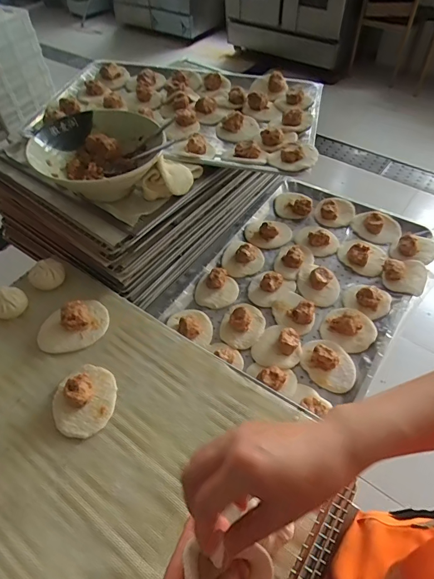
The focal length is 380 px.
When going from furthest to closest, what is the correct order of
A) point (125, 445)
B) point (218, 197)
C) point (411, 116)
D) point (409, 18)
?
point (411, 116) → point (409, 18) → point (218, 197) → point (125, 445)

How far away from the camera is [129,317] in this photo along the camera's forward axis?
606mm

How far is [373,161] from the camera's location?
2147mm

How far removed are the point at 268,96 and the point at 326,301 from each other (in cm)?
45.0

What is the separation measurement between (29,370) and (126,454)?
192 millimetres

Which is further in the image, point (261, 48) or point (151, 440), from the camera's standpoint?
point (261, 48)

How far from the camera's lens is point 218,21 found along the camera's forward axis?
2380mm

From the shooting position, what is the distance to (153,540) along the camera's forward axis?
43.0cm

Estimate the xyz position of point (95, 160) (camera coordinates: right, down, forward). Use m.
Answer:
(-0.205, -0.218, 0.645)

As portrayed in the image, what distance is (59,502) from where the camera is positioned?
455 millimetres

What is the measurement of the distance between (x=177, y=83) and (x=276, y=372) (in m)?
0.624

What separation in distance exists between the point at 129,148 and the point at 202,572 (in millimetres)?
614

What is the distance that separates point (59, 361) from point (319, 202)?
0.668m

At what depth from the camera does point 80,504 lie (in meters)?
0.453

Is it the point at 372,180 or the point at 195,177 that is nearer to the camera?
the point at 195,177

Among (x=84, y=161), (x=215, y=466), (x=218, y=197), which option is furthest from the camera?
(x=218, y=197)

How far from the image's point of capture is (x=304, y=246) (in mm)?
835

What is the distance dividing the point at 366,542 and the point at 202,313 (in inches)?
16.96

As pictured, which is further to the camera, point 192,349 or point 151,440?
point 192,349

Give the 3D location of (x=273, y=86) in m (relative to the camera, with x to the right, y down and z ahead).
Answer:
(0.121, -0.436, 0.819)

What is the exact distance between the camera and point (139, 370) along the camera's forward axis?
55.6cm

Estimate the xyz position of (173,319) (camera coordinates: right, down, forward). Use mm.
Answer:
(-83, 56, 722)

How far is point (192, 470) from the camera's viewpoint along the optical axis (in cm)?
27.7
